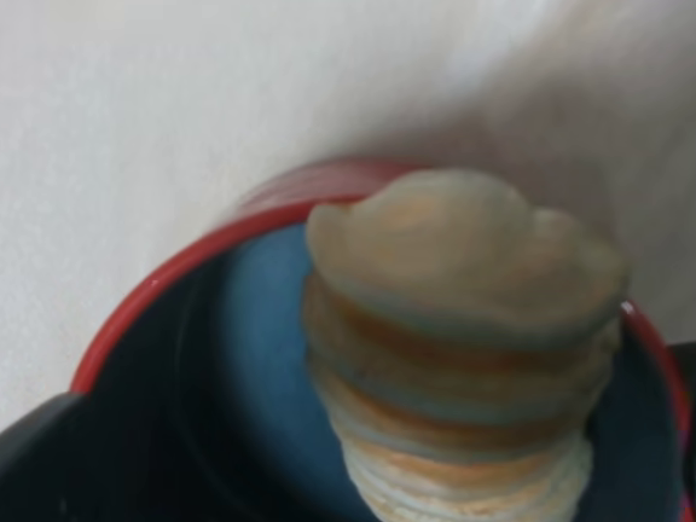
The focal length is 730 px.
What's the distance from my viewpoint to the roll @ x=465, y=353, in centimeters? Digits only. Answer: 12.4
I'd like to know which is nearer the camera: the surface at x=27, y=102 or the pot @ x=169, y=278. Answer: pot @ x=169, y=278
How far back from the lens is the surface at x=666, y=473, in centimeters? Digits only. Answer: 17.4
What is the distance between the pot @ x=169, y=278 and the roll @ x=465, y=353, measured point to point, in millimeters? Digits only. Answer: 67
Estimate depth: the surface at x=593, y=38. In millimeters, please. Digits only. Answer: 202
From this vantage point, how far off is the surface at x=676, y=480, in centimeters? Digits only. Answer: 17.1
